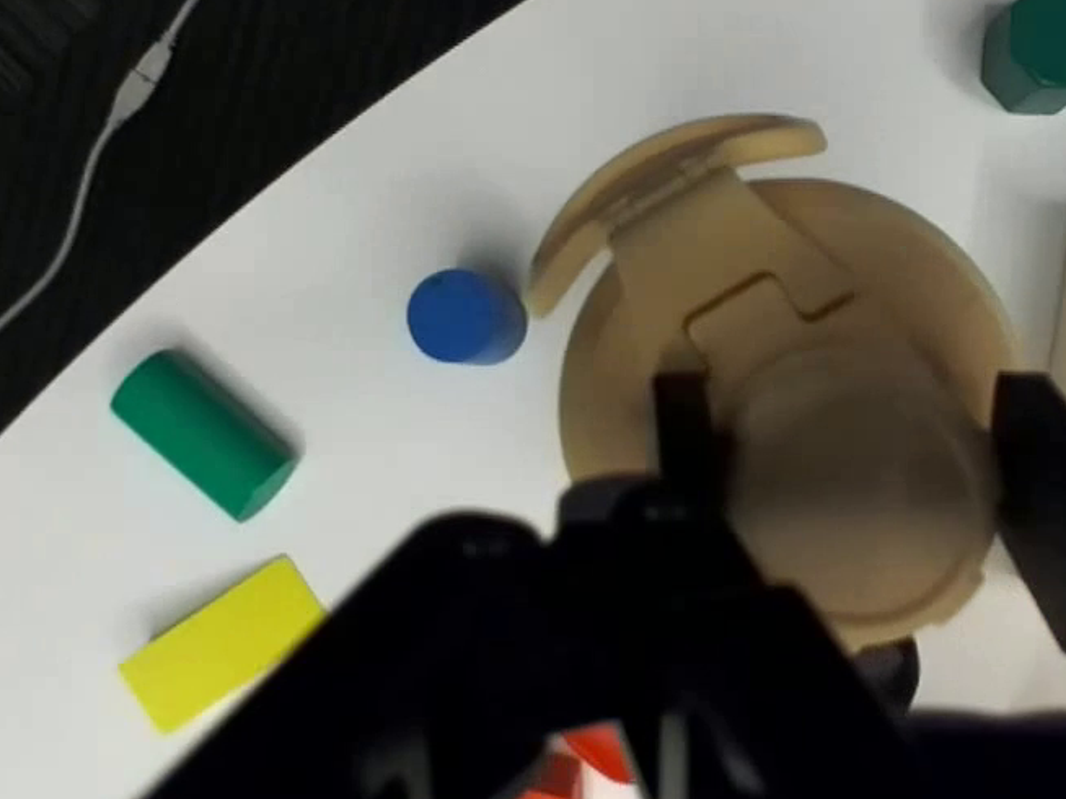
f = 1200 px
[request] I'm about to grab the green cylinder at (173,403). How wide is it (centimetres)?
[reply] 3.1 cm.
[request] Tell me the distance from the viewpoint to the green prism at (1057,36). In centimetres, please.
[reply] 38.3 cm.
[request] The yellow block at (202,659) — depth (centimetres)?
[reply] 41.7 cm.
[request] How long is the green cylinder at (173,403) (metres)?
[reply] 0.065 m.
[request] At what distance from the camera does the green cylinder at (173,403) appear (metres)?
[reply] 0.410 m.
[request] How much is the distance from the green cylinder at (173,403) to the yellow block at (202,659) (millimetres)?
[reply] 90 mm.
